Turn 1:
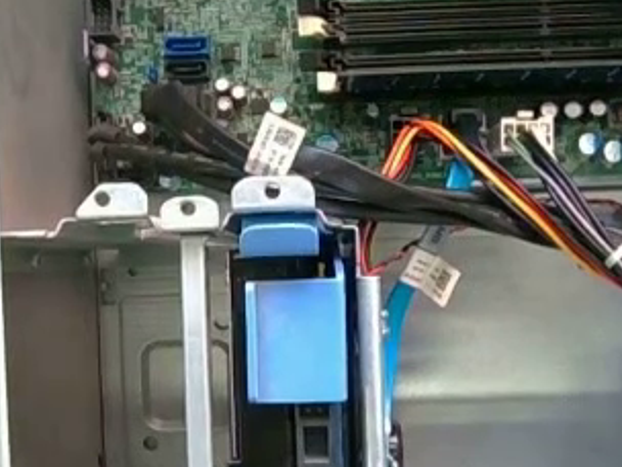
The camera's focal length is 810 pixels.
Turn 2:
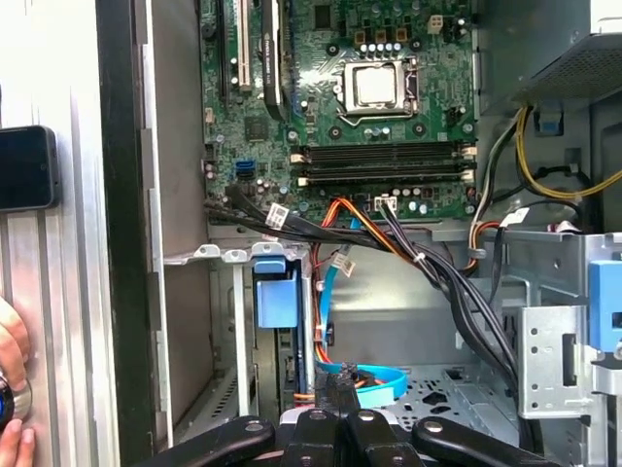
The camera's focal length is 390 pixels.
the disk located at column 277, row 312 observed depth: 0.216 meters
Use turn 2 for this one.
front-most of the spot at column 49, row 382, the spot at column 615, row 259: the spot at column 615, row 259
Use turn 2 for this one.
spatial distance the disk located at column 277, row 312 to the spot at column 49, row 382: 0.317 meters
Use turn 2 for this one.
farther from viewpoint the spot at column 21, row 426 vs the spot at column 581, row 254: the spot at column 21, row 426
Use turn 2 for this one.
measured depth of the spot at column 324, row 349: 0.284 meters
